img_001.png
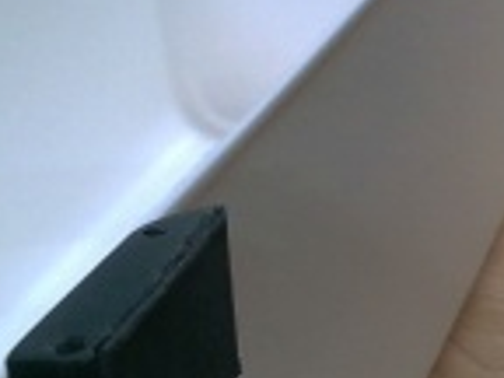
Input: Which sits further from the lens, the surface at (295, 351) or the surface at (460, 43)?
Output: The surface at (460, 43).
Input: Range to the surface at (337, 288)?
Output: 0.169 meters.
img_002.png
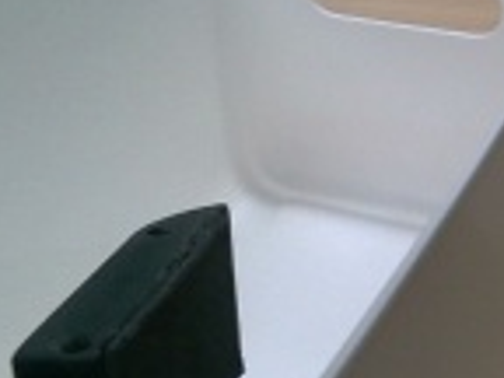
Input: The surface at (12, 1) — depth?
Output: 0.273 meters.
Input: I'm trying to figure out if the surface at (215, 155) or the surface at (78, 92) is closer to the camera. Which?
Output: The surface at (78, 92).
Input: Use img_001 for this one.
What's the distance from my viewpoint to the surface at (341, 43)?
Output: 0.133 meters.
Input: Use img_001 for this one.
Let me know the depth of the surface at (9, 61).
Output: 0.305 meters.
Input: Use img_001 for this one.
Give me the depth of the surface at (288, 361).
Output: 0.155 meters.
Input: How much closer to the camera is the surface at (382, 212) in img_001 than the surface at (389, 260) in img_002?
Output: 0.137 meters.
